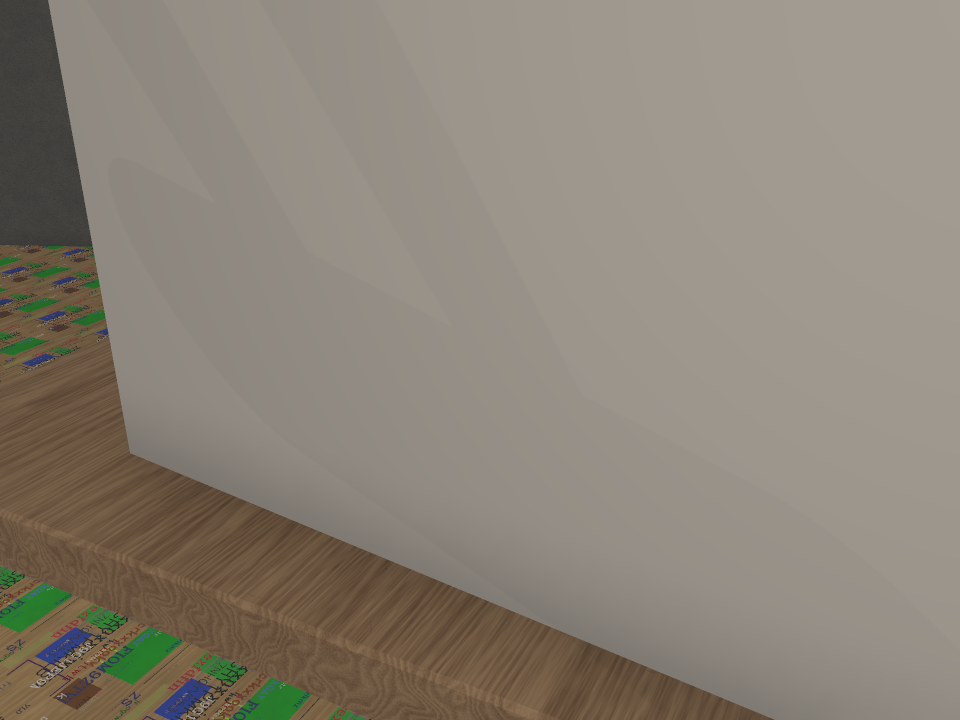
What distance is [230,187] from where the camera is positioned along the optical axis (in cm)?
30.5

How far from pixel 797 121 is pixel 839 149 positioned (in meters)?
0.011

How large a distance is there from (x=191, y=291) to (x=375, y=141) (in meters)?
0.112

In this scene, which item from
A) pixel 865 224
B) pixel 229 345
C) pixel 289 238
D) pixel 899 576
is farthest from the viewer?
pixel 229 345

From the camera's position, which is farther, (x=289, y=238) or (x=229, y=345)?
(x=229, y=345)

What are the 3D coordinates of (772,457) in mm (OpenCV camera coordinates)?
(74, 25, 230)

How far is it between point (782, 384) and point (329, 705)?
3.776ft

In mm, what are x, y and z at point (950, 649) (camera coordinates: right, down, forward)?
(115, 71, 221)

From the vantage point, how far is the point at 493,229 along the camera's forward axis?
0.253 metres

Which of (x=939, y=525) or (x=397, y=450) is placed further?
(x=397, y=450)

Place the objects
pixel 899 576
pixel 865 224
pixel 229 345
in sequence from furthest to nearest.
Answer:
pixel 229 345, pixel 899 576, pixel 865 224

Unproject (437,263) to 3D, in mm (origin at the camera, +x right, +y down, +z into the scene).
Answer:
(-13, -29, 268)

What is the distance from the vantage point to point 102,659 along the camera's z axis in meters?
1.319

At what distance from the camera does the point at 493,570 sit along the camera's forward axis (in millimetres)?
299

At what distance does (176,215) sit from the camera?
0.326 metres

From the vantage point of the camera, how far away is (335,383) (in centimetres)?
31.0

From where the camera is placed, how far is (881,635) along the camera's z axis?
23.0 cm

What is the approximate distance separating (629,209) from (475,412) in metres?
0.084

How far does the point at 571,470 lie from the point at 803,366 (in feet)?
0.254

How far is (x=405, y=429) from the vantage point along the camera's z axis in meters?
0.299

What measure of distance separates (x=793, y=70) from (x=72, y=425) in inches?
14.05

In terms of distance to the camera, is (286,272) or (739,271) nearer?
(739,271)

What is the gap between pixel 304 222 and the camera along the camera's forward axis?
0.957 feet
